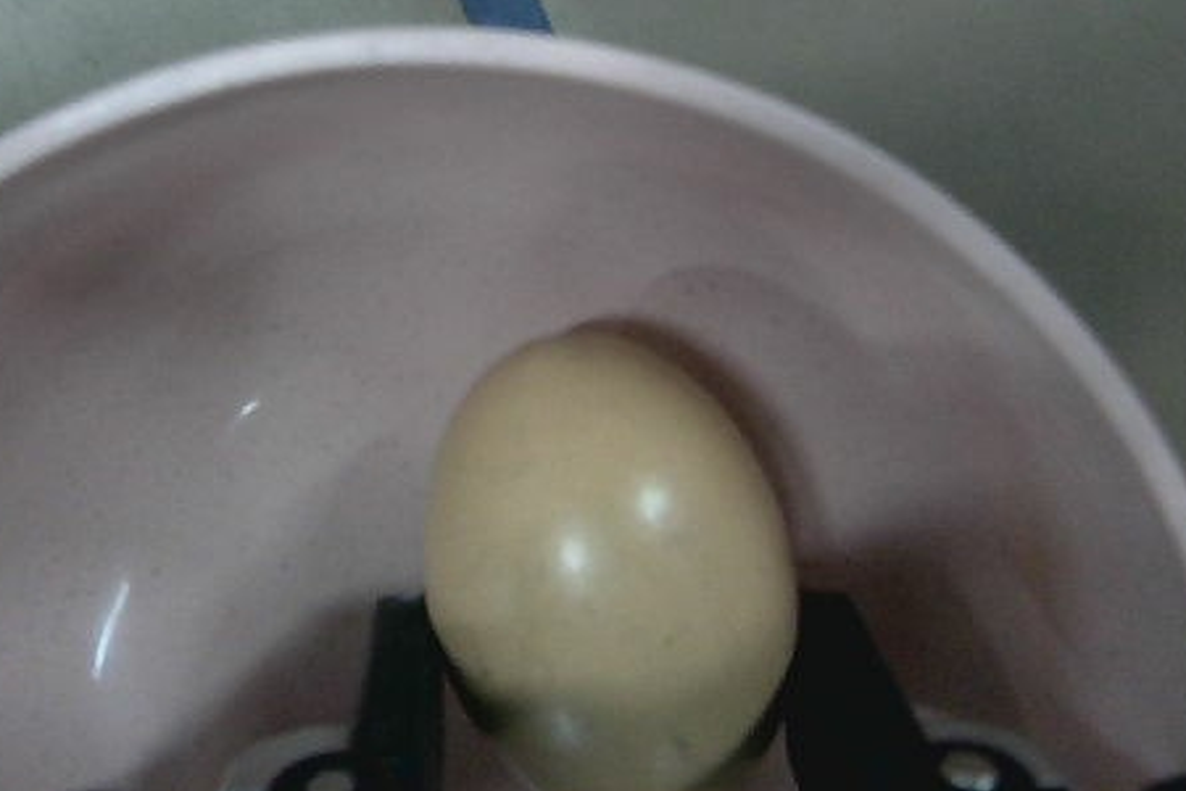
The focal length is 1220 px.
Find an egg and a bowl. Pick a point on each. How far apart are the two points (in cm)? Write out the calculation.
Egg: pixel (610, 573), depth: about 13.9 cm
Bowl: pixel (43, 512), depth: about 15.6 cm
Difference in the image plane: about 7.1 cm
Depth difference = 15.6 - 13.9 = 1.7 cm
Distance = sqrt(difference in the image plane^2 + depth difference^2) = sqrt(7.1^2 + 1.7^2) = 7.3 cm
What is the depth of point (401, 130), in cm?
13.0
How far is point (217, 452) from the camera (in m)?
0.167
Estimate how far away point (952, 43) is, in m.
0.173
